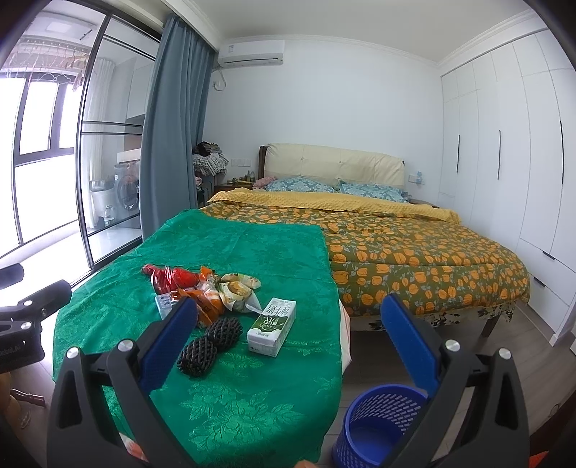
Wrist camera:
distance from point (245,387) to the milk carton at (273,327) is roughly 0.108 meters
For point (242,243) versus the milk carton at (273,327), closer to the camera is the milk carton at (273,327).
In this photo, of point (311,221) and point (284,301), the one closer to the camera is point (284,301).
